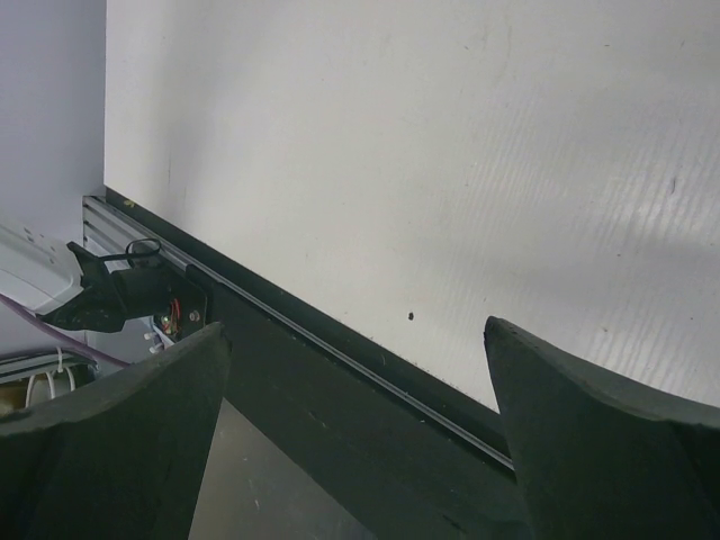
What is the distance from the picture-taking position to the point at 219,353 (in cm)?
13.9

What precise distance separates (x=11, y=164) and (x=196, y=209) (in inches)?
14.64

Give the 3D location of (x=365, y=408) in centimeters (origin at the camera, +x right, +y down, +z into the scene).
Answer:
(0.3, 11.4, 37.5)

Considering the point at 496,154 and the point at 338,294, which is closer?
the point at 496,154

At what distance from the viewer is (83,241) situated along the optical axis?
775mm

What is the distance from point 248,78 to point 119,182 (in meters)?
0.344

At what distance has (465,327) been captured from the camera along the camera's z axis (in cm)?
30.6

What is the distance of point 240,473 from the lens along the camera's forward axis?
0.518 meters

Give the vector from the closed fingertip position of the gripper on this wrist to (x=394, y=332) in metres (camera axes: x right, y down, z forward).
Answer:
(0.027, 0.027, 0.198)

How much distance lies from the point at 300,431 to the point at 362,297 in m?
0.163

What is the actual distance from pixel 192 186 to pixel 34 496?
19.76 inches

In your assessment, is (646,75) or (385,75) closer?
(646,75)

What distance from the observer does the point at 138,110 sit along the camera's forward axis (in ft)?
1.930

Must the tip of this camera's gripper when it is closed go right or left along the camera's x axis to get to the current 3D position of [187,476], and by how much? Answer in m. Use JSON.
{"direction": "left", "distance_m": 0.043}

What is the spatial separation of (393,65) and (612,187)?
176mm

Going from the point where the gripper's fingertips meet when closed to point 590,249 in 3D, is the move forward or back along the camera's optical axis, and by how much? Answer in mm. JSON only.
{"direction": "forward", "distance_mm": 99}

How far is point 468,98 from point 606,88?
82 millimetres

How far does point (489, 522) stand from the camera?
1.008 ft

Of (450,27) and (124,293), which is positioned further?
(124,293)

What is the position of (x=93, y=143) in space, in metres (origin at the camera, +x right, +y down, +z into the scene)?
(-0.450, -0.223, 0.732)

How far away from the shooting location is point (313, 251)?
0.397 metres

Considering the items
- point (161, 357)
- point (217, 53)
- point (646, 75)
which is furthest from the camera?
point (217, 53)

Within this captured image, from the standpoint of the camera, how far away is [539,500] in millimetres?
105

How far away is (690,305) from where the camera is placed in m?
0.221

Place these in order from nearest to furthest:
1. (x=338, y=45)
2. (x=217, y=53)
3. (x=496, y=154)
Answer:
(x=496, y=154)
(x=338, y=45)
(x=217, y=53)

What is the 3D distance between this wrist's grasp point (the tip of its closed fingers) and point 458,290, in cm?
17.2

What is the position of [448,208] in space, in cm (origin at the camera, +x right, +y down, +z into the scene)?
(6.0, -4.7, 30.4)
